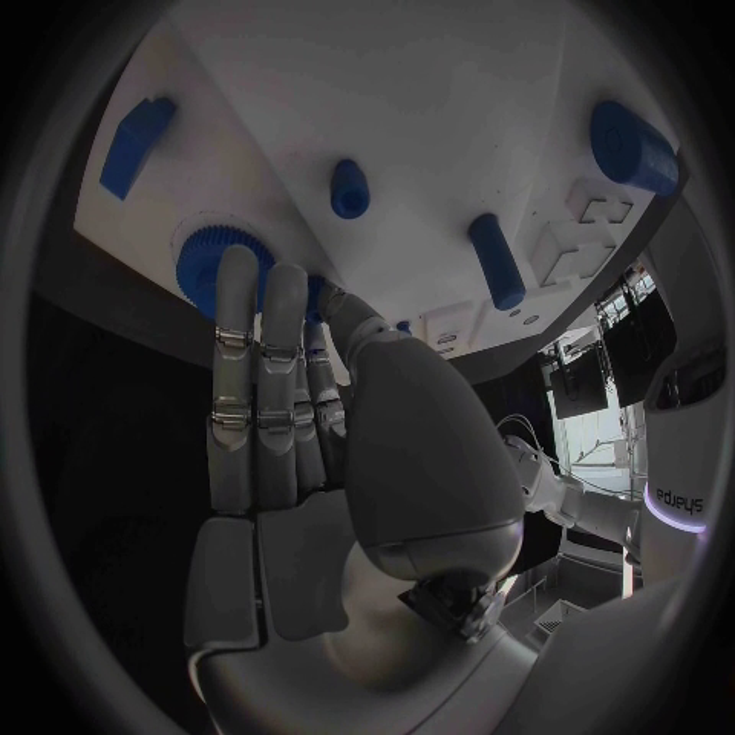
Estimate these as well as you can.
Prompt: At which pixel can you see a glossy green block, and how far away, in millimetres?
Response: glossy green block not visible

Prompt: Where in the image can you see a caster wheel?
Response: not in the image

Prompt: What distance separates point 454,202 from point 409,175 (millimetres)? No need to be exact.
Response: approximately 25 mm

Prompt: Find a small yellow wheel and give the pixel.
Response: small yellow wheel not visible

